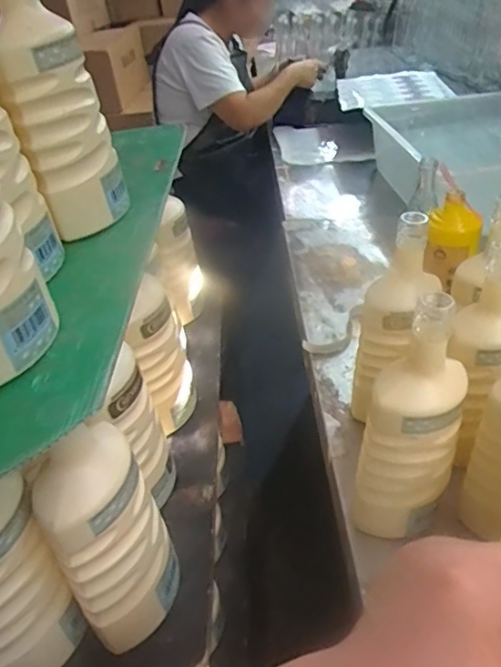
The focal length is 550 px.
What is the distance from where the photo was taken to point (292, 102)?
1.659m

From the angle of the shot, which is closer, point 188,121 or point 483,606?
point 483,606

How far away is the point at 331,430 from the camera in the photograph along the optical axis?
0.666 meters

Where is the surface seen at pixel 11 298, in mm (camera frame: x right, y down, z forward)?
(-150, -23, 349)

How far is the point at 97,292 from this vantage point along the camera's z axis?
44.4cm

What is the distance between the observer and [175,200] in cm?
76.3

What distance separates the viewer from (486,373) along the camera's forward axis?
52.8 cm

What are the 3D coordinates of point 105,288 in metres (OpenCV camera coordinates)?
(-0.118, -0.037, 0.448)

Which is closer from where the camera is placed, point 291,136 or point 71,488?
point 71,488

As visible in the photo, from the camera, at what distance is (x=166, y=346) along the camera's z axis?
2.031ft

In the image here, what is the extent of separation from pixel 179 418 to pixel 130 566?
0.810 ft

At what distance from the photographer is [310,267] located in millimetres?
1004

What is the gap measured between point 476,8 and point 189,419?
1447 mm

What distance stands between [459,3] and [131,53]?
1186 millimetres

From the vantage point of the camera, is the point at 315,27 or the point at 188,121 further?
the point at 315,27

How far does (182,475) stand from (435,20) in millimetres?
1559

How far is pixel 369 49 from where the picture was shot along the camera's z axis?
2.064 m

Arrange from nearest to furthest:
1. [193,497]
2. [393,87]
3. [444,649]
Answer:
[444,649] < [193,497] < [393,87]

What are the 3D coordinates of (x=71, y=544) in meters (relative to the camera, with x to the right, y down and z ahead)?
(-0.122, 0.144, 0.382)

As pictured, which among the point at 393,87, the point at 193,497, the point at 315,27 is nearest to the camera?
the point at 193,497

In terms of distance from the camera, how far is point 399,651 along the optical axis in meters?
0.228

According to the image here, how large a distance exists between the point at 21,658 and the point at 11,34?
487mm

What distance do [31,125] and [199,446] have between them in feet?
1.274
